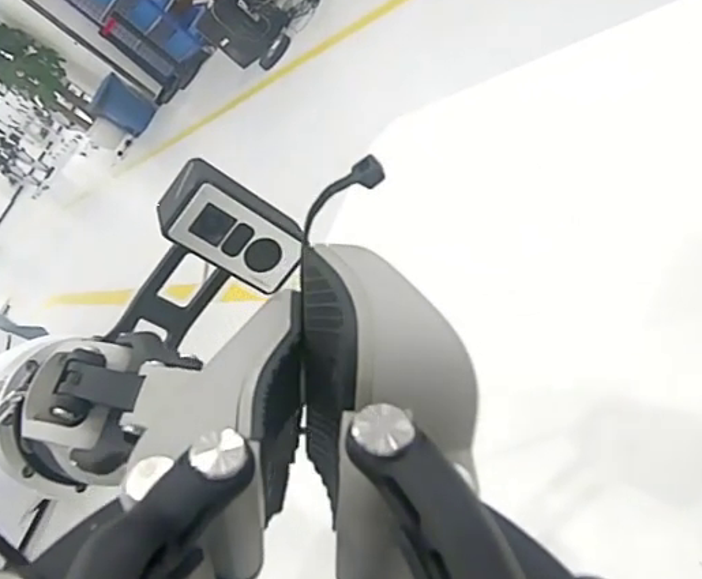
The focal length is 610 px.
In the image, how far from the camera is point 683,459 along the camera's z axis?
28.5 cm

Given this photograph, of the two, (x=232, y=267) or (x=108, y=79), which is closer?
(x=232, y=267)

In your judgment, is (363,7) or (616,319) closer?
(616,319)

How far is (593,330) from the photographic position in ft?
1.160

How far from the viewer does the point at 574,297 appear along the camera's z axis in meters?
0.375

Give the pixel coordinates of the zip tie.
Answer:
[337,191]

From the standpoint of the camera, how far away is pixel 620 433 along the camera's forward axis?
0.310 m

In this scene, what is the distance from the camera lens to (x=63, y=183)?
559.4cm

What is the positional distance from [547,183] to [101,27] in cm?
500.9

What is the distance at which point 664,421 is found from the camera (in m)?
0.299

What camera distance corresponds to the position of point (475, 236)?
0.469 metres

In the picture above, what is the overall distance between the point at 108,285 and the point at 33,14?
251.3 cm

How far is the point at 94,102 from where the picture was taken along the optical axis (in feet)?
15.906

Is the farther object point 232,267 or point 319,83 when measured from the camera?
point 319,83

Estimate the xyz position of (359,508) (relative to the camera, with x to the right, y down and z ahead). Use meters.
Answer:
(0.001, 0.032, 0.088)

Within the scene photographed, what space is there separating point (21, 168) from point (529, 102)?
6225mm

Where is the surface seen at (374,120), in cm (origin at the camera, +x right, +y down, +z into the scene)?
(7.0, -61.5, 221.8)

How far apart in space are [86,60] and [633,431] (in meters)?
5.423
